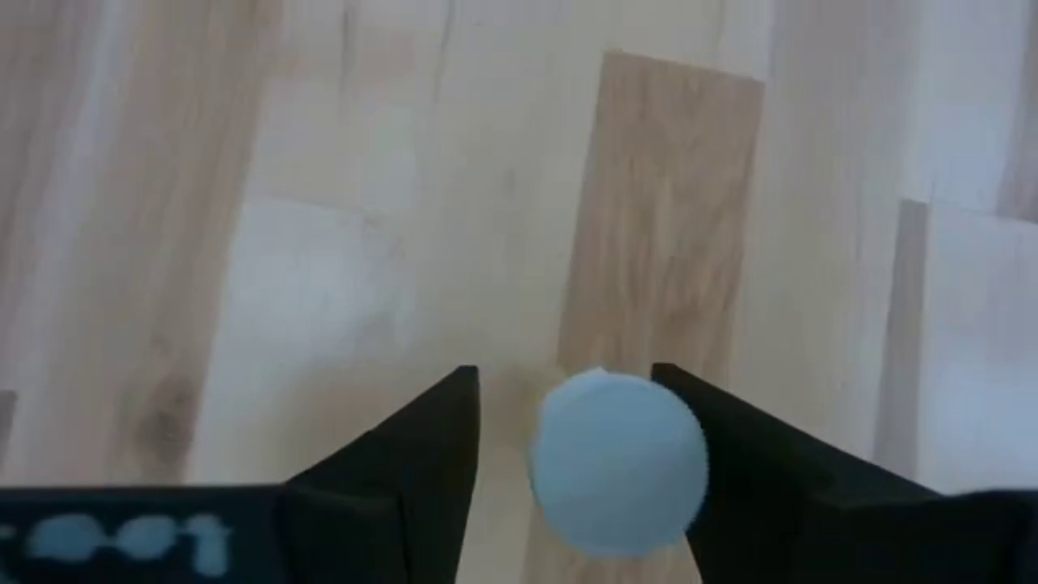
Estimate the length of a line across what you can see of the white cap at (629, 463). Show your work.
Real span: about 2.6 cm
Edges: (531, 463), (707, 463)
Span in the image = 707 - 531 = 176 px
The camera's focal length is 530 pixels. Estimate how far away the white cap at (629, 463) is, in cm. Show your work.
Distance = focal length * real span / span in the image = 530 * 2.6 / 176 = 7.8 cm
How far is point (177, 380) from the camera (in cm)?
13.2
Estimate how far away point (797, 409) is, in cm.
14.2
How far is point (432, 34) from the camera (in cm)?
14.2
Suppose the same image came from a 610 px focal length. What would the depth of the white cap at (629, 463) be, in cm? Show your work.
Distance = focal length * real span / span in the image = 610 * 2.6 / 176 = 9.0 cm
